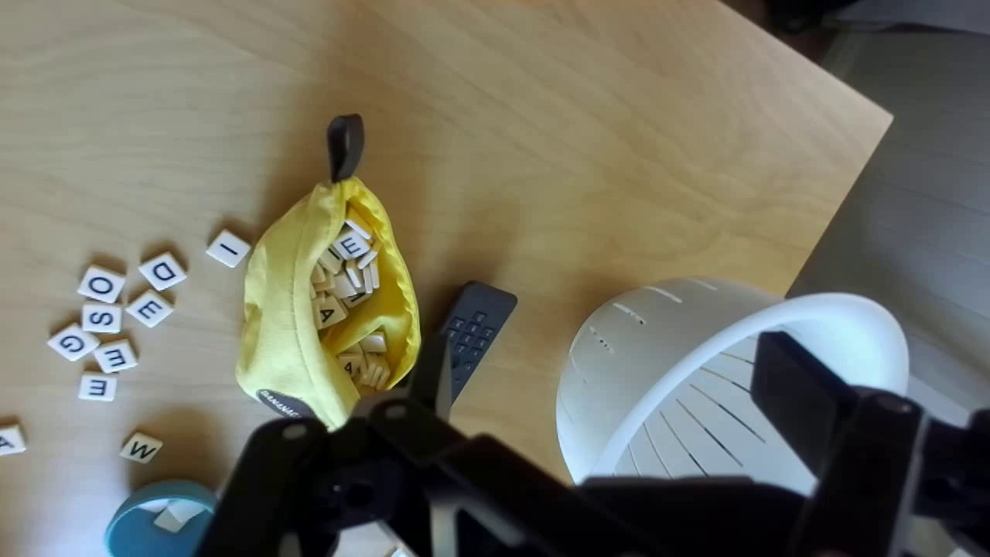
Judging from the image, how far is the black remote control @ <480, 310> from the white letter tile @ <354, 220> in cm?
11.4
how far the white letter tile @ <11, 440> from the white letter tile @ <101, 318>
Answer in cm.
10.2
